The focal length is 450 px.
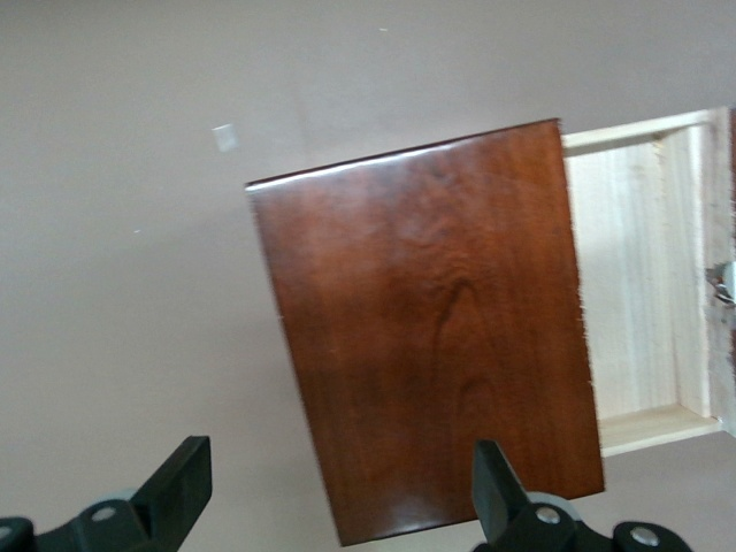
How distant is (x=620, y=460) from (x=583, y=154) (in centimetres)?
45.8

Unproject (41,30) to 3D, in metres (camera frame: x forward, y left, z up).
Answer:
(0.515, 0.383, 0.291)

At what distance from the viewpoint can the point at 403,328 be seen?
378 mm

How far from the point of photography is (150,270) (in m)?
0.57

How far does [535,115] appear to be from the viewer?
0.55 metres

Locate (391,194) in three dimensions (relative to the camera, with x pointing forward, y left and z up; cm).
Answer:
(35.7, -1.6, 6.9)

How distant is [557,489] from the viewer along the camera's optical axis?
0.41 metres

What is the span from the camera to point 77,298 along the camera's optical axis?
573 mm

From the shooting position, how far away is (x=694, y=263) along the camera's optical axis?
0.44m

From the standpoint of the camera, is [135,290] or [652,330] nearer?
[652,330]

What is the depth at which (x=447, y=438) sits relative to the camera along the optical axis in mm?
398

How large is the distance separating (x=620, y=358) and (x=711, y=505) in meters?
0.38

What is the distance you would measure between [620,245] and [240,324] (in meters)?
0.46

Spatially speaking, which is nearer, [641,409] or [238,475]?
[641,409]

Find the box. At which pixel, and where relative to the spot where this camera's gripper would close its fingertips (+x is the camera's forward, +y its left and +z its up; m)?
[426, 321], offset (0.213, -0.056, 0.028)

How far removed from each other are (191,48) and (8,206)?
30.1 centimetres

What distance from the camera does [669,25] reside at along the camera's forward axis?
53.5cm
